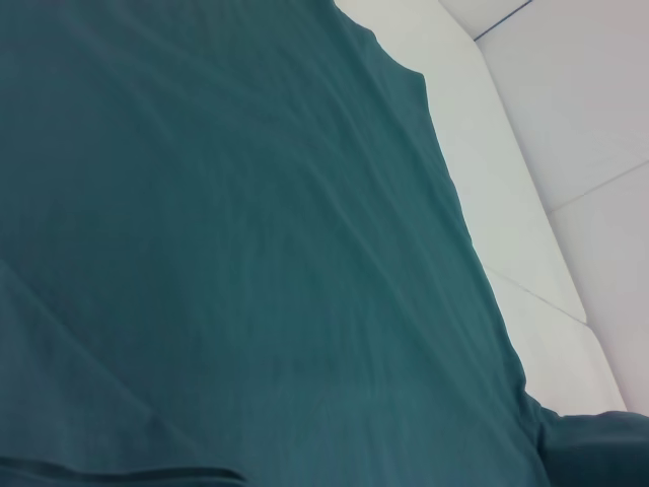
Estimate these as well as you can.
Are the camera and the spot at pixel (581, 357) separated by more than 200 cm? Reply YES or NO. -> NO
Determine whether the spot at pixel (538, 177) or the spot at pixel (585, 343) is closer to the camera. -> the spot at pixel (585, 343)
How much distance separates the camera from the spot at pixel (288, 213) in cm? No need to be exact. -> roughly 41 cm
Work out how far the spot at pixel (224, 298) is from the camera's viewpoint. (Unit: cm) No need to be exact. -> roughly 33 cm
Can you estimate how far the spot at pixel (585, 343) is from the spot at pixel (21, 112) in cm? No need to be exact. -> roughly 76 cm
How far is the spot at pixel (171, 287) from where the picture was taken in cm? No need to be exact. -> roughly 30 cm
